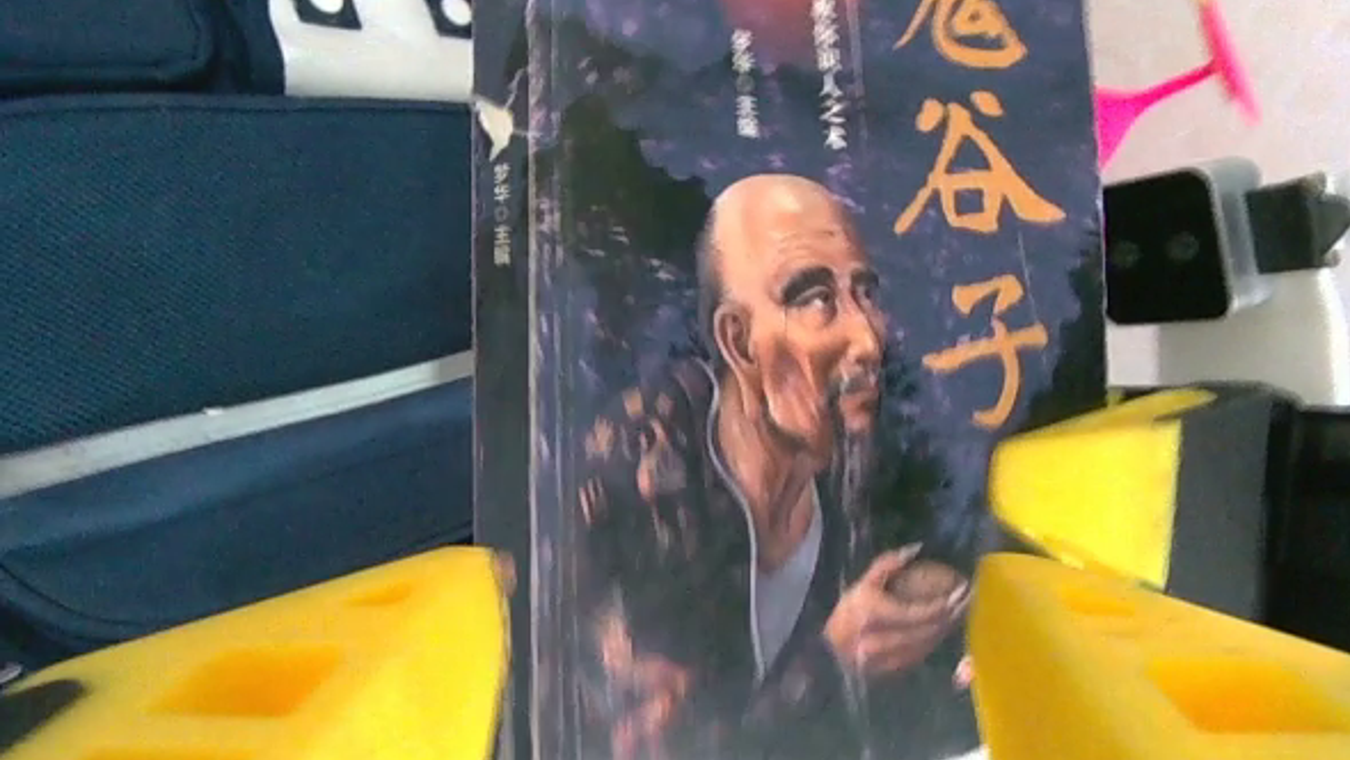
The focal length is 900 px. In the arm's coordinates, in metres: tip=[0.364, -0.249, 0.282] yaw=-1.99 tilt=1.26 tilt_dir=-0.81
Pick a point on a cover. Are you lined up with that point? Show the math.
Cover: pixel (790, 271)
Going straight down, the gripper lands at: (63, 737)
Offset right in the image ~ 0.036 m
Offset up in the image ~ 0.071 m
Image right, in the arm's axes = (cos(yaw), sin(yaw)) = (cos(-1.99), sin(-1.99)) = (-0.407, -0.913)
Image up, in the arm's axes = (-sin(yaw), cos(yaw)) = (0.913, -0.407)
Move = offset right * image right + offset up * image up = 0.036 * (-0.407, -0.913) + 0.071 * (0.913, -0.407) = (0.050, -0.062) m
Target = tip + move = (0.364, -0.249) + (0.050, -0.062) = (0.414, -0.311) m
Distance to move = sqrt(0.050**2 + (-0.062)**2) = 0.080 m
Lined up (within 0.02 m)? 0.080 >= 0.02, so no
